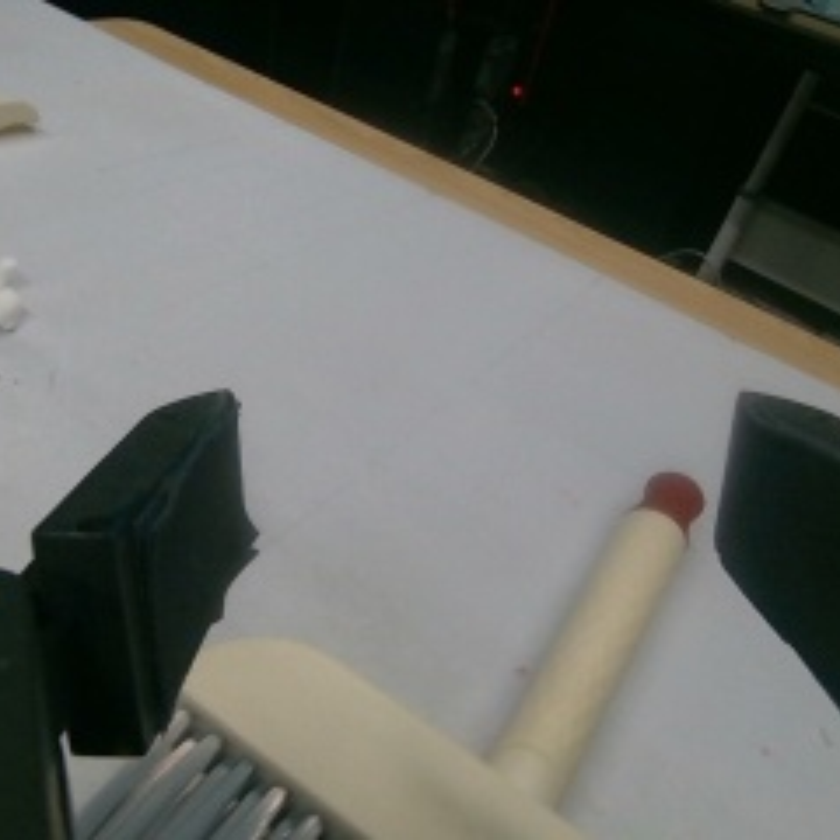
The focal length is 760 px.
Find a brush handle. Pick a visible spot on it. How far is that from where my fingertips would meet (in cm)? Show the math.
Where the fingertips would meet: at (482, 464), depth ≈ 11.2 cm
Brush handle: at (540, 747), depth ≈ 20.1 cm
Forward = object depth − fingertip depth = 20.1 − 11.2 = 8.9 cm
Right of the fingertips ≈ 2.3 cm
Down from the fingertips ≈ 8.0 cm
Total distance = √(forward² + right² + down²) = √(8.9² + 2.3² + 8.0²) = 12.2 cm
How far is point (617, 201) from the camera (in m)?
1.807
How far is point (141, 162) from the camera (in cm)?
42.1
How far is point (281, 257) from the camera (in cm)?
37.4
